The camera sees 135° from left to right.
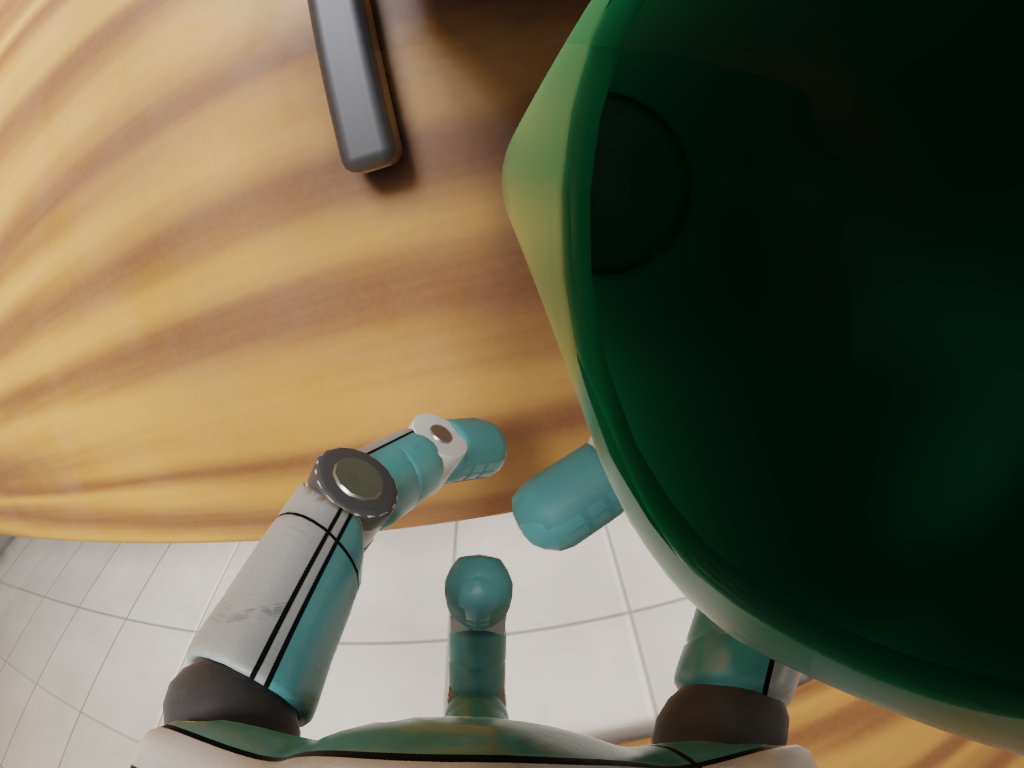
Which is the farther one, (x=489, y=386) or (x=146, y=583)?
(x=146, y=583)

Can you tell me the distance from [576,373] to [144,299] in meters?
0.206

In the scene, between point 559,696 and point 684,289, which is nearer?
point 684,289

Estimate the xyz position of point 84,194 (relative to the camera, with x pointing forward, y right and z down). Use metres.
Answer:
(0.114, -0.192, -0.085)

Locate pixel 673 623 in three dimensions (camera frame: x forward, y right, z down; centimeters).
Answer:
(38.8, 16.9, 25.1)

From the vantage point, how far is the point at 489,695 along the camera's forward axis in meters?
0.107

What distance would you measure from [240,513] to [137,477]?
76 millimetres

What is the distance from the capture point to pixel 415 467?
95 millimetres

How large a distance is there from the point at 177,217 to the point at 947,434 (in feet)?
0.729

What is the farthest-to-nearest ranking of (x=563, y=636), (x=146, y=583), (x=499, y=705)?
(x=146, y=583) → (x=563, y=636) → (x=499, y=705)

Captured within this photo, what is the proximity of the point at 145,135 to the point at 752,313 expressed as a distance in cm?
21.7

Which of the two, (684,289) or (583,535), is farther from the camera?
(684,289)

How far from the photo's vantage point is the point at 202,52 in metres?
0.098

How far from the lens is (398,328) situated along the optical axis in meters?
0.155

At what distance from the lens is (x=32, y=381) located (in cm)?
15.2

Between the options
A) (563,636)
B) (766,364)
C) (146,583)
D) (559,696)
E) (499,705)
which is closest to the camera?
(766,364)

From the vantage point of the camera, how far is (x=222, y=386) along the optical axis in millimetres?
162

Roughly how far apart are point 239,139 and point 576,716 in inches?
18.69

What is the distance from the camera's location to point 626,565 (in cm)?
47.2

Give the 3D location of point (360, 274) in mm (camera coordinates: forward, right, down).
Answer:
(145, -54, -39)

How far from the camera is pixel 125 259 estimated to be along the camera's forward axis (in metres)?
0.131

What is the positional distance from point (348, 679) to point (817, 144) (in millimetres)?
555

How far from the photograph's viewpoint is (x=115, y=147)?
10.8cm
